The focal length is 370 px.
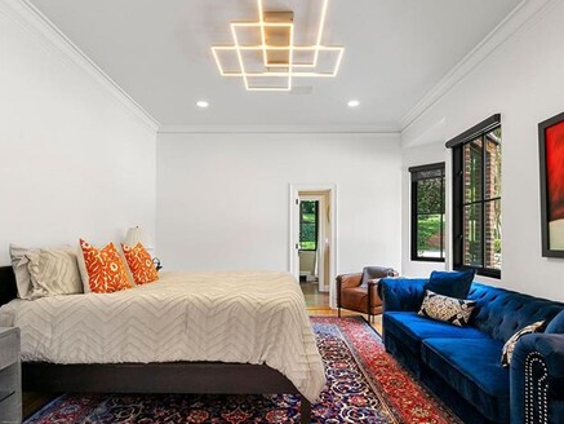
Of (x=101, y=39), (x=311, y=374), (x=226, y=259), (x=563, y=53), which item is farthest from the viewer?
(x=226, y=259)

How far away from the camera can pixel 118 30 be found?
3204mm

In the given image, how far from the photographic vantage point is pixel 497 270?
345 centimetres

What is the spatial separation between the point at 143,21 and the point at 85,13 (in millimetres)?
431

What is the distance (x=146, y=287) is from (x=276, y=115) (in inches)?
131

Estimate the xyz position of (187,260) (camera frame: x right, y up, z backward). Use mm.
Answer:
(-1515, -791, -5854)

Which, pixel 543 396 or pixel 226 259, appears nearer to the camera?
pixel 543 396

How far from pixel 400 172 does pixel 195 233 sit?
11.2ft

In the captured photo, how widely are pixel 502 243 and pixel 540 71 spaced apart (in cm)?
138

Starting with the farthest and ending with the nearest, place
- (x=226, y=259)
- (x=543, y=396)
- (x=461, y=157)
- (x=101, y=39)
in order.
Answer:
(x=226, y=259)
(x=461, y=157)
(x=101, y=39)
(x=543, y=396)

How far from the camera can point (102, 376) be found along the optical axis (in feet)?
7.37

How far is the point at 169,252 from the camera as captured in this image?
585 centimetres

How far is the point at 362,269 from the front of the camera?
590 centimetres

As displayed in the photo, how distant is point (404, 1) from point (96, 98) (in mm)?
3151

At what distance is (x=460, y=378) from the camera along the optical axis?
6.80ft

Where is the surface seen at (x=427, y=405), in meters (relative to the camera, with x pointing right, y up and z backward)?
(1.01, -1.34, -2.48)

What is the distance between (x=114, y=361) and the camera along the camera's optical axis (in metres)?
2.23

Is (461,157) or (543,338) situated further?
(461,157)

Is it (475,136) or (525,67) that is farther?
(475,136)

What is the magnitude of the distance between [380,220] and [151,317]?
4.41 meters

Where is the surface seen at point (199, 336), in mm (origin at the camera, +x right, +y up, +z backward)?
(-517, -782, -2247)

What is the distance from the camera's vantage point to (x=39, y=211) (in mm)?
3053

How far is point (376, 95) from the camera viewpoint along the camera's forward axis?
4684 millimetres
